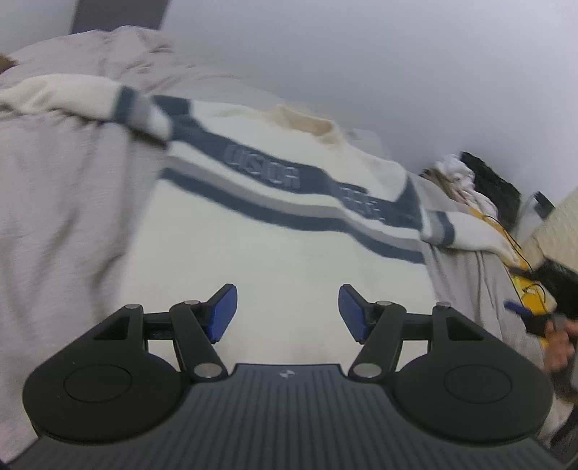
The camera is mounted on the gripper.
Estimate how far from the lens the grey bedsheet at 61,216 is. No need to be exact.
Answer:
~25 cm
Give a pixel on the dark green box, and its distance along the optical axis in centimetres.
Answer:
I can't find the dark green box in this picture.
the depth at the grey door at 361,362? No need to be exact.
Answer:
I don't see any grey door in this image.
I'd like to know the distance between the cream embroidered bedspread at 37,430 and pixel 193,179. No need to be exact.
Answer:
I can't find the cream embroidered bedspread in this picture.
